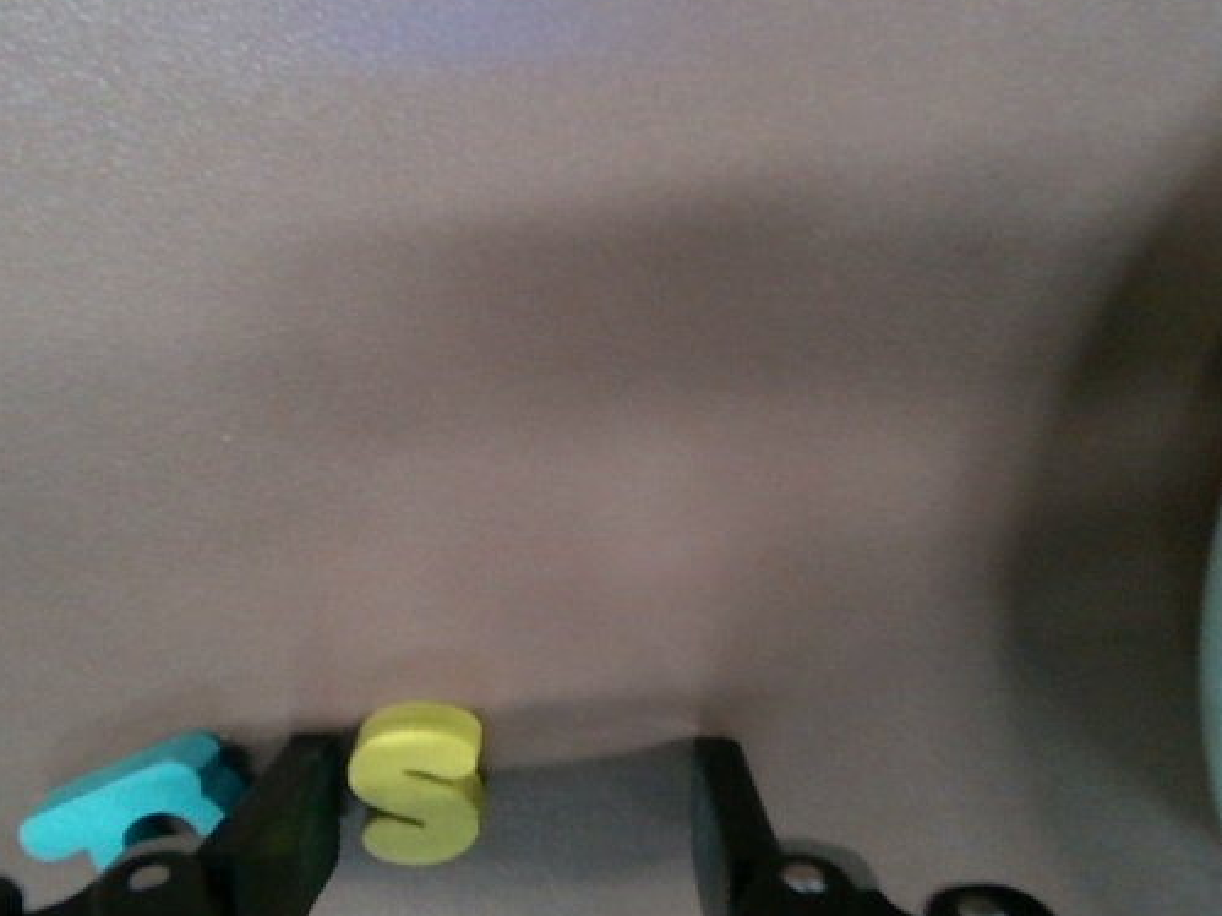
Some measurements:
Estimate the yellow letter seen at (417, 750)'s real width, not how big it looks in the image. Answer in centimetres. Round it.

2

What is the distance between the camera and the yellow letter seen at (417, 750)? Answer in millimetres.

143

